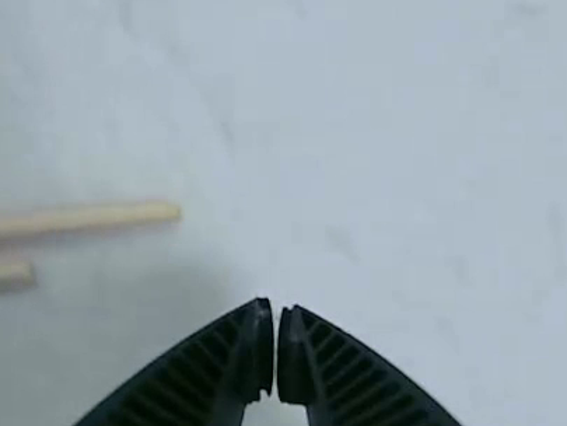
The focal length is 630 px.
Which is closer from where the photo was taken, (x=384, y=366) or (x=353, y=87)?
(x=384, y=366)

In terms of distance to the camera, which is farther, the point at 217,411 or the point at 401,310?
the point at 401,310

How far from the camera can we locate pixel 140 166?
6.08 inches

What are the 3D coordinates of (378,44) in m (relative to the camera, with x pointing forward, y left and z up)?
(0.149, -0.022, 0.039)

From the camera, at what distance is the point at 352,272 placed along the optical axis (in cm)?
15.3

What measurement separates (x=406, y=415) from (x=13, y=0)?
0.128 m

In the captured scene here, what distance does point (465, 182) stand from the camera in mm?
150

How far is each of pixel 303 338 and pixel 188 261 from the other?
0.045 meters

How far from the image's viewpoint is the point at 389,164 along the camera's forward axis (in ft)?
0.495

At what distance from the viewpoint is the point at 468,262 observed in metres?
0.152

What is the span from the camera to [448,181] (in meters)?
0.150

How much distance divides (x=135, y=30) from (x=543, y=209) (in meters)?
0.106

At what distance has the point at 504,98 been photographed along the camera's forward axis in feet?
0.487

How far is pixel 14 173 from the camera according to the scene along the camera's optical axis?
0.156m

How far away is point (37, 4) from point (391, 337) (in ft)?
0.377

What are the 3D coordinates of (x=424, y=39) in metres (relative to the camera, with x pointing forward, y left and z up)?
(0.149, -0.033, 0.040)

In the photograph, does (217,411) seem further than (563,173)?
No

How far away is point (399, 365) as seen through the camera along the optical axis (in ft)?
0.506

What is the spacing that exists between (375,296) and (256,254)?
31mm

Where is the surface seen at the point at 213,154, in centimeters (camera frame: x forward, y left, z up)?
(15.3, 1.7, 1.4)
